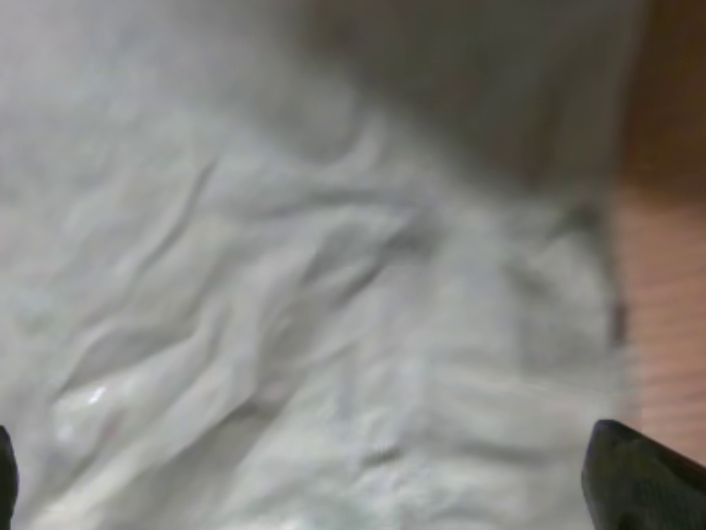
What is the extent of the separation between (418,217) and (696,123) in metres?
0.07

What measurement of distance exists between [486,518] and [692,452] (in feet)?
0.19

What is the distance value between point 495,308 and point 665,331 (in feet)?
0.13

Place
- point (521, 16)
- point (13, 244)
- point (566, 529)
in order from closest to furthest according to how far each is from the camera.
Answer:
point (521, 16) < point (566, 529) < point (13, 244)

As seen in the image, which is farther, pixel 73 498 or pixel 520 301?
pixel 73 498

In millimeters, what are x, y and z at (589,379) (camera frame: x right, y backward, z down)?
(62, -160, 30)

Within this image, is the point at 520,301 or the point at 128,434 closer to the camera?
the point at 520,301

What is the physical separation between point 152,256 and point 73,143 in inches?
1.85

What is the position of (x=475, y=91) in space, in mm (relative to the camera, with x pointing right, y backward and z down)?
(31, -151, -44)

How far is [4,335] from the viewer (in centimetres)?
21.4

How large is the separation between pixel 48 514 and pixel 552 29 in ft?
0.83

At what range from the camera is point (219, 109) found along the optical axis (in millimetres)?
169

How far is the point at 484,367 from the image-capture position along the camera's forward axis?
0.547 ft

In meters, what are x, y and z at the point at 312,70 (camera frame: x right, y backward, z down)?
(-0.012, -0.160, -0.054)

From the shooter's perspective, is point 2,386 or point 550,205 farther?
point 2,386

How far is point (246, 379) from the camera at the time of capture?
18.9cm

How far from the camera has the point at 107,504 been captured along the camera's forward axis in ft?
0.72

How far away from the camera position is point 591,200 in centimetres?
15.0

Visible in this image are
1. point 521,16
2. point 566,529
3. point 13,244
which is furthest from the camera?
point 13,244

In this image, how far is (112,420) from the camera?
0.683 ft

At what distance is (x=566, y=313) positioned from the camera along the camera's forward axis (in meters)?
0.16

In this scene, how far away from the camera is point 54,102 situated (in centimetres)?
18.4

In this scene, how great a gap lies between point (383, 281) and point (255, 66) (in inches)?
2.85
